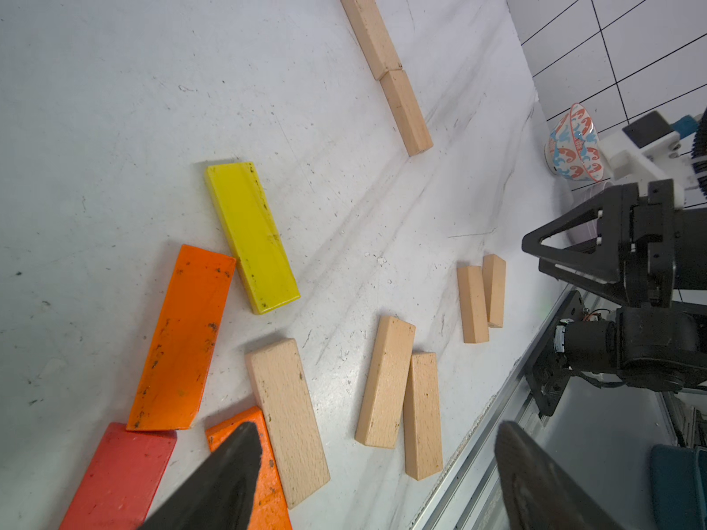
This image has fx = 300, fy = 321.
**Question:** Say the depth of the yellow block at x=253, y=239.
**Answer:** 18.9 cm

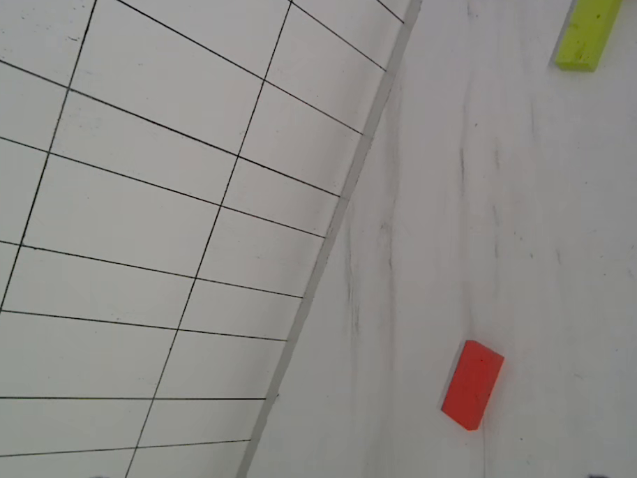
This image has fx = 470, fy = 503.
**Question:** Say the depth of the red block at x=472, y=386.
**Answer:** 36.4 cm

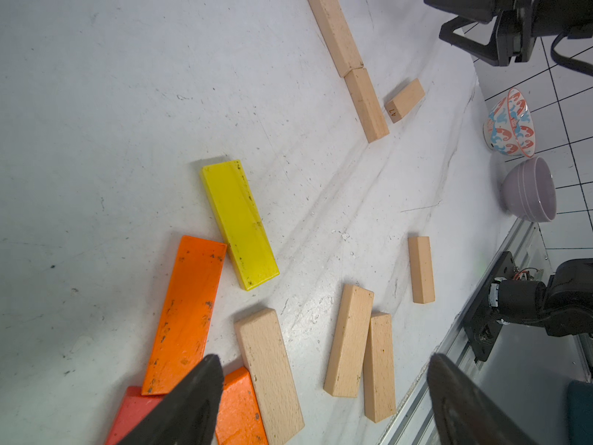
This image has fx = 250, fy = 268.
**Question:** Say the depth of the patterned bowl at x=509, y=124.
**Answer:** 39.0 cm

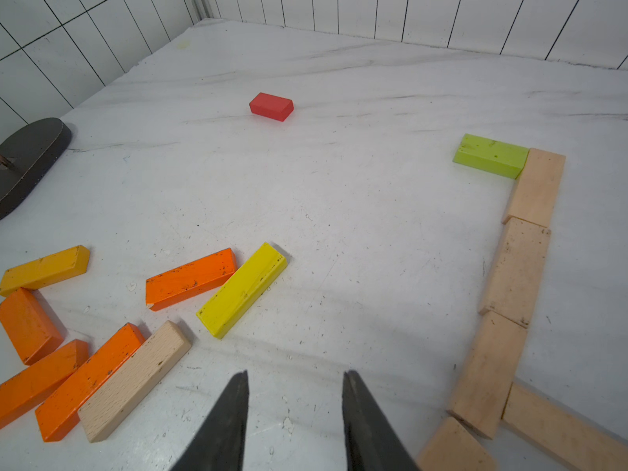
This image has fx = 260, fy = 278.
**Question:** Say the depth of the green block at x=491, y=156.
**Answer:** 28.3 cm

